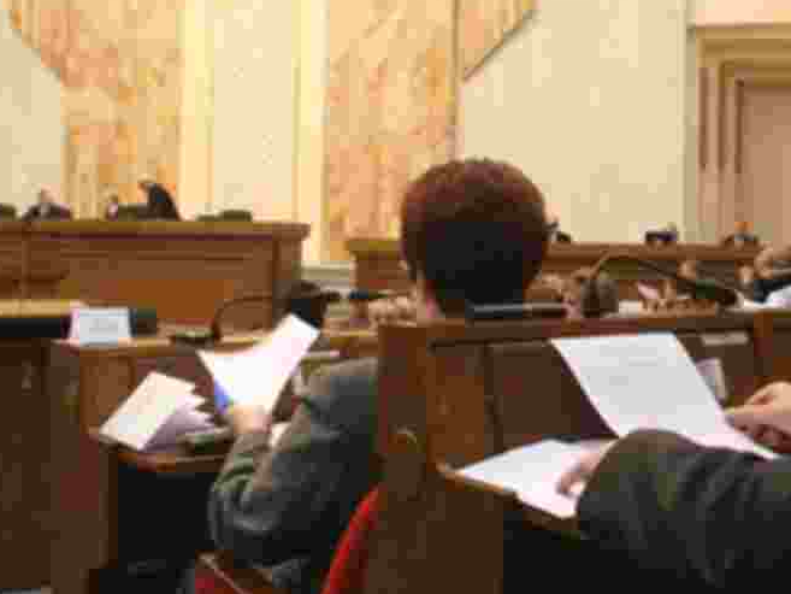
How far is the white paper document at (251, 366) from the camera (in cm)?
252.9
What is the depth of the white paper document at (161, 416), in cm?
262.3
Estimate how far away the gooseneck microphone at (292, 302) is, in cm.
292.0
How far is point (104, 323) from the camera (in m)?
3.197
